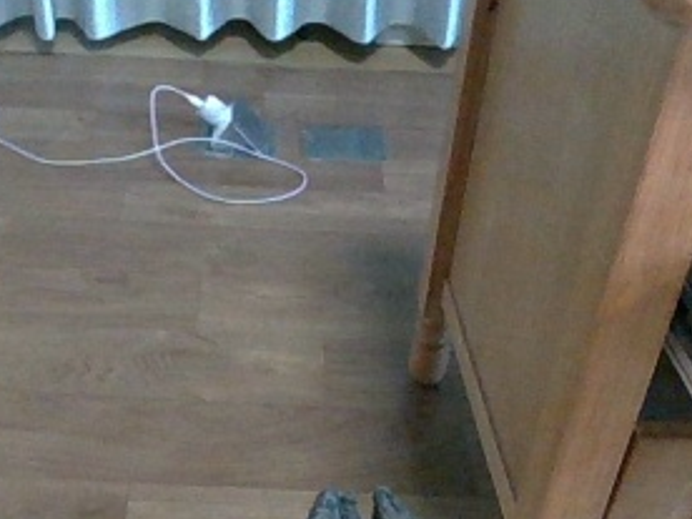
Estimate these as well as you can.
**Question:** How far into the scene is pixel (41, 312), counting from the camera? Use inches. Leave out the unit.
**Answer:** 41.1

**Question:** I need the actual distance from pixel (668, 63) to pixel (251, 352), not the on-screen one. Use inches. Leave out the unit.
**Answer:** 25.9

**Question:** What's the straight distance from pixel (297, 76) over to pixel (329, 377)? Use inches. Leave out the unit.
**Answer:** 31.9

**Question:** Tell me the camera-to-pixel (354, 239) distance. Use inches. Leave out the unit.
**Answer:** 48.6

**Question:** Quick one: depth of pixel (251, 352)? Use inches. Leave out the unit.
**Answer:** 40.1

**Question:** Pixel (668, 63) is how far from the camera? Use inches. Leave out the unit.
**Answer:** 16.8

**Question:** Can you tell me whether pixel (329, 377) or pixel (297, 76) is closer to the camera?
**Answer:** pixel (329, 377)

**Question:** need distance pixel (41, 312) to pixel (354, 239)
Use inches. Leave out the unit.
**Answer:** 15.5

